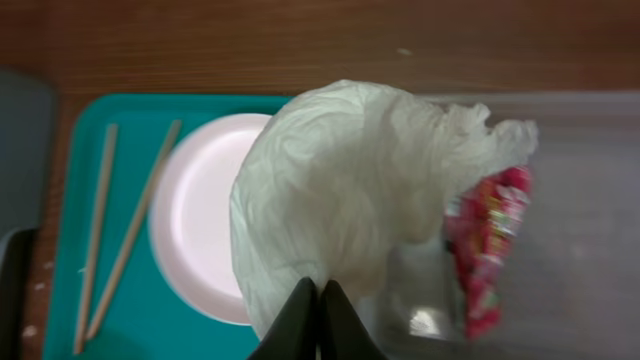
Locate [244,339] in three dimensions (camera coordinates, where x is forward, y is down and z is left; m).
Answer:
(0.298, 0.149, 0.067)

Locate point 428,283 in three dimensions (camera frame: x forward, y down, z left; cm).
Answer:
(26.9, 8.7, -9.3)

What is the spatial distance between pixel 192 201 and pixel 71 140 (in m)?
0.181

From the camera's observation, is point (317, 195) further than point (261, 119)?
No

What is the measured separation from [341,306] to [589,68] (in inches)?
12.24

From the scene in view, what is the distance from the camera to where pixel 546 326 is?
0.250 m

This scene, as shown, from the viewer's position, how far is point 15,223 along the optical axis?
32.8cm

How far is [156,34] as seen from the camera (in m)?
0.349

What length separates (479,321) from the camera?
0.243 metres

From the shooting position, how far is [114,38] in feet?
1.182

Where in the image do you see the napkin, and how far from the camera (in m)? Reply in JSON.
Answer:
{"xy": [340, 190], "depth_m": 0.115}

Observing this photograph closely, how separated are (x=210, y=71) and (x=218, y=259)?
0.189 meters

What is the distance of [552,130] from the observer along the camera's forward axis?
0.262 m

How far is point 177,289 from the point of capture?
0.292 m

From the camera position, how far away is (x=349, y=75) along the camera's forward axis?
0.304 m

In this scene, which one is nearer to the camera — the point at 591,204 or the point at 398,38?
the point at 591,204

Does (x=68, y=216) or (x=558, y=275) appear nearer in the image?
(x=558, y=275)

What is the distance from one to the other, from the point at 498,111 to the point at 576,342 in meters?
0.190
